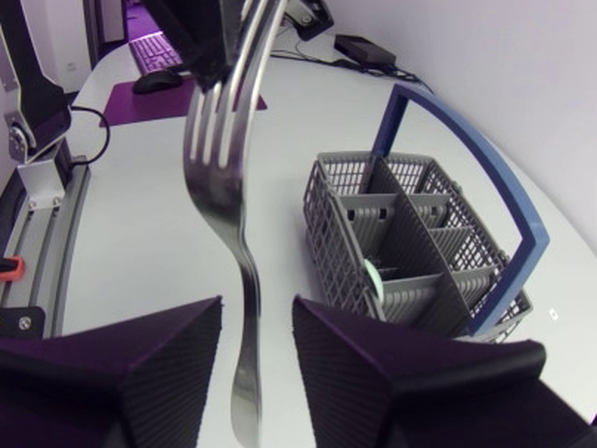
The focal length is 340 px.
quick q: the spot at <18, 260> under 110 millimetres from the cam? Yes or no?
No.
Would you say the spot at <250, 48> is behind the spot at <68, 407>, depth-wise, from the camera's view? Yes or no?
Yes.
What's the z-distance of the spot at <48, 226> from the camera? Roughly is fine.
323 millimetres.
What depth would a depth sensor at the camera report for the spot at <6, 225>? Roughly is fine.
1330 millimetres.
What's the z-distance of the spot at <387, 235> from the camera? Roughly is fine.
355 millimetres.
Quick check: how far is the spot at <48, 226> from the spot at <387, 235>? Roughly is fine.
398 millimetres.
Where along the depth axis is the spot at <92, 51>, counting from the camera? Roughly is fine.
2200 millimetres.
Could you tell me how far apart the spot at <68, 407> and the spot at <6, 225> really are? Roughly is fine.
2015 millimetres.
